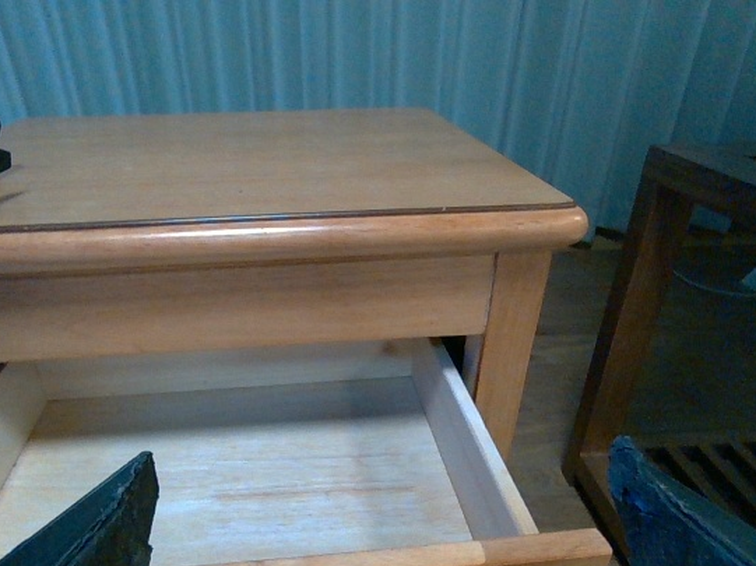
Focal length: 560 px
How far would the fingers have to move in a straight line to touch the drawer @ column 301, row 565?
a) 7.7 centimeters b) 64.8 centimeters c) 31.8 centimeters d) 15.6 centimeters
d
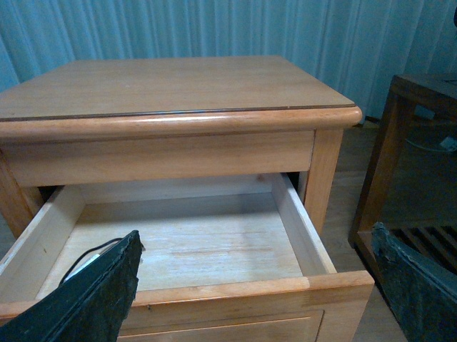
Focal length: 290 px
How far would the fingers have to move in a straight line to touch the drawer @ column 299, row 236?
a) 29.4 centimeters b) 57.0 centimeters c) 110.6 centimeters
a
